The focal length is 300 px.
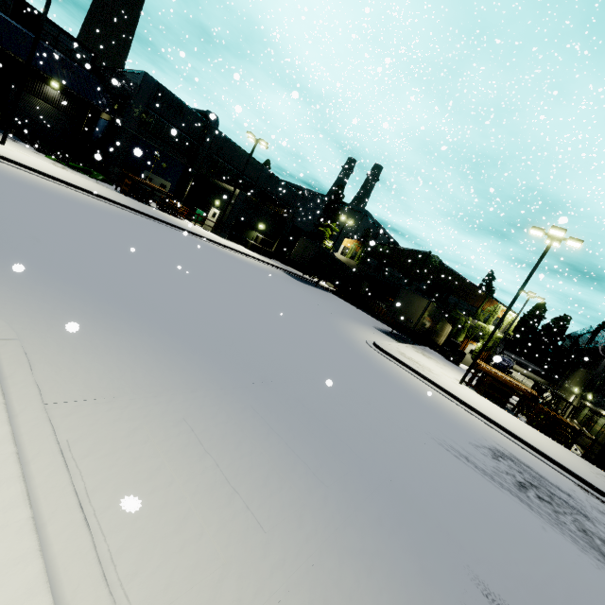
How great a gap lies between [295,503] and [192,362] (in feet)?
10.5

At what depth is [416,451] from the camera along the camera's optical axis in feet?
23.4

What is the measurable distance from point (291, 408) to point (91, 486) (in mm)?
3708

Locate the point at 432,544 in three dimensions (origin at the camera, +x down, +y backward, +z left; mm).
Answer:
(3546, -4441, -1908)

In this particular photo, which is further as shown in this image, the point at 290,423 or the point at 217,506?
the point at 290,423

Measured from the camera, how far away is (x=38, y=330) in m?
4.56

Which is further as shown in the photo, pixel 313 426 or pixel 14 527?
pixel 313 426

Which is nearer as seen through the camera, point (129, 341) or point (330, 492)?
point (330, 492)

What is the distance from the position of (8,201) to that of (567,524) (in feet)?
59.3

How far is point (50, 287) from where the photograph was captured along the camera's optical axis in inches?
232

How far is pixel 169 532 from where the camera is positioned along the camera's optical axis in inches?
112

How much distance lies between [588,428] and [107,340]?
27.4m

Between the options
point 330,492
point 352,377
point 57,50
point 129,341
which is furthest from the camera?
point 57,50

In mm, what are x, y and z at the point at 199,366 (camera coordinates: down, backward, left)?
(1243, -5895, 1999)

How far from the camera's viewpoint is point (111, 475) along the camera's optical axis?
306 cm

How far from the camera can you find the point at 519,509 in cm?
693

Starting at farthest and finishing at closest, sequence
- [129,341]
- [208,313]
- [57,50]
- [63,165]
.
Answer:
1. [57,50]
2. [63,165]
3. [208,313]
4. [129,341]

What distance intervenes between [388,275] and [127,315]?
38.7 m

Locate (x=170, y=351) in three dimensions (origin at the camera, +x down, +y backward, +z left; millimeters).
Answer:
(946, -5875, 2561)

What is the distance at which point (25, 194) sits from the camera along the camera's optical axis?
11180 mm

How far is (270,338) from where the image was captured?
955 centimetres

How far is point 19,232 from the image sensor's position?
7.66 m

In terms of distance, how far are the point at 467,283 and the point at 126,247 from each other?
3611 centimetres
